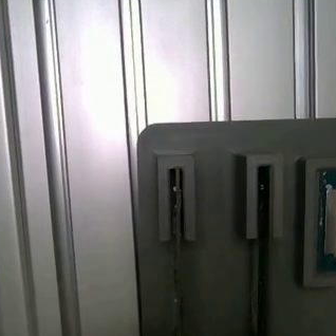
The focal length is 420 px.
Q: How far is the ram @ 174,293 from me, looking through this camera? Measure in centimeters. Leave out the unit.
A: 19.3
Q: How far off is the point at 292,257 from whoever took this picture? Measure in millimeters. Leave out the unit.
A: 196
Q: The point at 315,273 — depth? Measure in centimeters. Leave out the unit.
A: 18.8
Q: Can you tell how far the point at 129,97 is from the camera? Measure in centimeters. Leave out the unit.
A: 20.0
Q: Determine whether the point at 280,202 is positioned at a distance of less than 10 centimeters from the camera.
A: No
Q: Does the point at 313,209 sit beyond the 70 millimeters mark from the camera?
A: Yes
